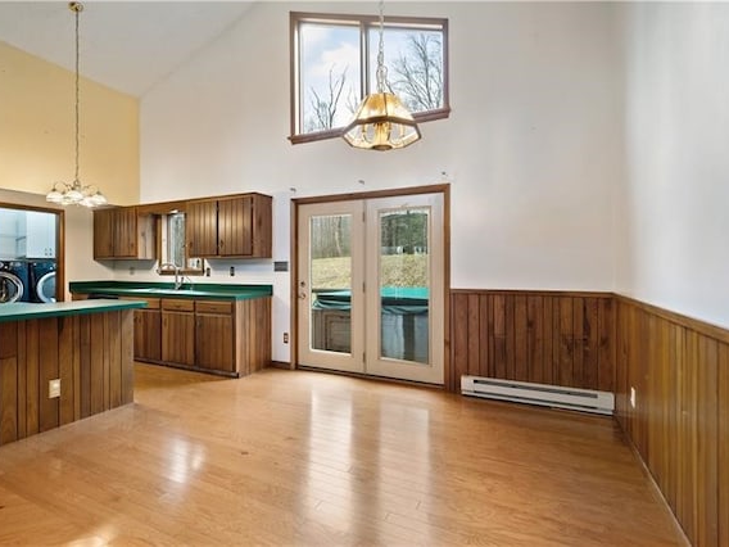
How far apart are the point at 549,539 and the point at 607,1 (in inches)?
153

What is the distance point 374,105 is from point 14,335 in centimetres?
286

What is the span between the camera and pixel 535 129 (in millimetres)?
3526

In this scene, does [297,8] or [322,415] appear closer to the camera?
[322,415]

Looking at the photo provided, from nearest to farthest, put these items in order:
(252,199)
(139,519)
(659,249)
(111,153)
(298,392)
1. (139,519)
2. (659,249)
3. (298,392)
4. (252,199)
5. (111,153)

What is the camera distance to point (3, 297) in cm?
472

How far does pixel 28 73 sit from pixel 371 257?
4732 mm

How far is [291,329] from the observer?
4.69 metres

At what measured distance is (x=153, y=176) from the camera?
5.72 m

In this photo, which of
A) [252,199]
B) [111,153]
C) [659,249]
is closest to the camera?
[659,249]

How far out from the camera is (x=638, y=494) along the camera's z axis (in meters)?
2.11

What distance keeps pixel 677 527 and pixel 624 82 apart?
2.87 meters

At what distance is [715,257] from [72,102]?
670 cm

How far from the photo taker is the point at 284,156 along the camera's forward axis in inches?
186

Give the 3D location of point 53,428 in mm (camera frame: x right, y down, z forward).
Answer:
(-2297, 1141, 2855)

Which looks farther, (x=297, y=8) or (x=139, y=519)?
(x=297, y=8)

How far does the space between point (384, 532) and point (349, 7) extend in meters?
4.85

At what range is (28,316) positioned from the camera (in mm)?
2528

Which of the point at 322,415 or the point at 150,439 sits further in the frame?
the point at 322,415

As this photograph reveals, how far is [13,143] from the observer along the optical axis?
4.57 m

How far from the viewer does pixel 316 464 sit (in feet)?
7.81

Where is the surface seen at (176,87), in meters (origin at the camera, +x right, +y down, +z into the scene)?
(-2.67, -2.63, 5.54)

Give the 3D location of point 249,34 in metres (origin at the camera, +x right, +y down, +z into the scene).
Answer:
(-1.45, -3.02, 4.95)
